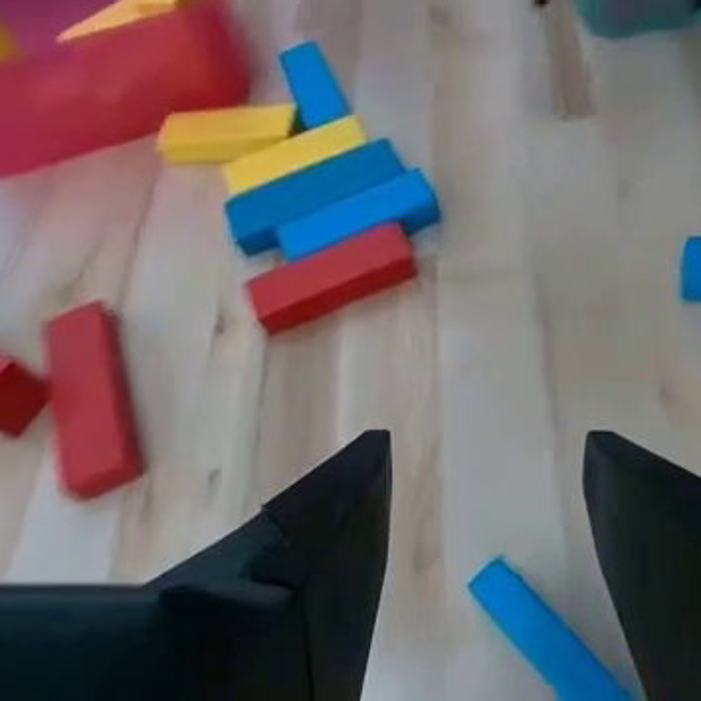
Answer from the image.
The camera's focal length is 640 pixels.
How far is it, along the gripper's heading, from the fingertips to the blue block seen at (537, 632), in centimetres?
5.6cm

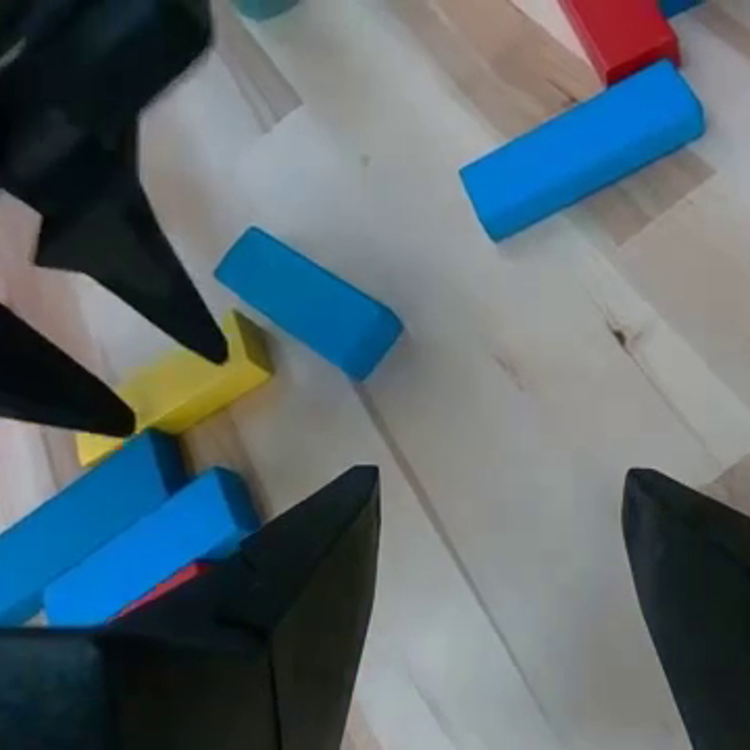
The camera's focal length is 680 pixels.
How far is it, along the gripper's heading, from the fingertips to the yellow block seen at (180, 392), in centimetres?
12.2cm

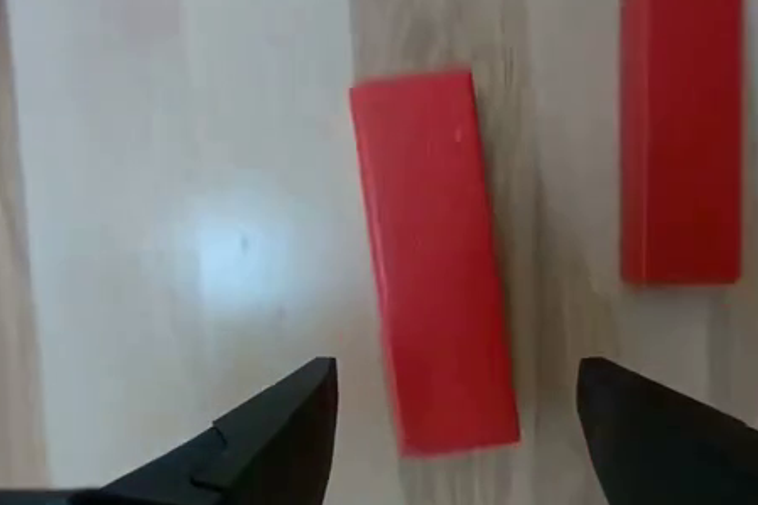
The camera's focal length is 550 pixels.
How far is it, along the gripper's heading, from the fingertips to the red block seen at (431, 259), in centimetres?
2.3cm

